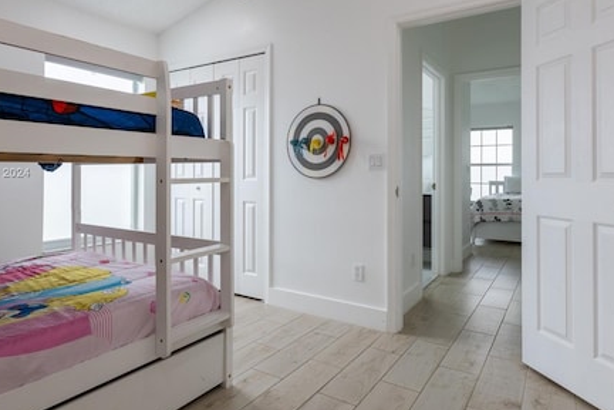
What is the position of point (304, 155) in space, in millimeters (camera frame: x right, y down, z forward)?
(-18, -385, 2868)

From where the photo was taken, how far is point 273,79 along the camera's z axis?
9.84 feet

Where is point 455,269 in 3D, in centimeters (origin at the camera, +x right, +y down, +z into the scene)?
(156, 66, 408)

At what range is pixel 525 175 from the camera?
207 cm

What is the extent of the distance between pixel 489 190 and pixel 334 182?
5898 millimetres

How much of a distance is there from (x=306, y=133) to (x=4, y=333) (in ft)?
6.92

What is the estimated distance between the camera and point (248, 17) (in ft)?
10.2

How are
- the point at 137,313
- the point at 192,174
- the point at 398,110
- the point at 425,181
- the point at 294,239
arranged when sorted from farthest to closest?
the point at 425,181
the point at 192,174
the point at 294,239
the point at 398,110
the point at 137,313

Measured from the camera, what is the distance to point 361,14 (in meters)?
2.56

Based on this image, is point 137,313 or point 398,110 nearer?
point 137,313

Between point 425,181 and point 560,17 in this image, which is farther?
point 425,181

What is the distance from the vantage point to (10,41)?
1.09m

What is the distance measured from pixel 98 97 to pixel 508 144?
7.75 m

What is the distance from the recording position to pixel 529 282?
2.07 meters

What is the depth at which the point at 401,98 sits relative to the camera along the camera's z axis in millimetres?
2590

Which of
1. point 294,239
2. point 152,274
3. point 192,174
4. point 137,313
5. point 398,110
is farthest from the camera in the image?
point 192,174

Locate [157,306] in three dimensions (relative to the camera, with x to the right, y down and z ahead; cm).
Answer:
(-61, 41, 158)

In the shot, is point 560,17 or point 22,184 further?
point 22,184

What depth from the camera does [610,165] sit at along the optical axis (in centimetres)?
163

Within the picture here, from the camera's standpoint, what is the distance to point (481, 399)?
1835 millimetres

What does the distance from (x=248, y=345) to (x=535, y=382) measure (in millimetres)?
1555

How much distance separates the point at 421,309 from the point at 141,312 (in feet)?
7.10

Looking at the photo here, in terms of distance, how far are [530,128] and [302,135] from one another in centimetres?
152
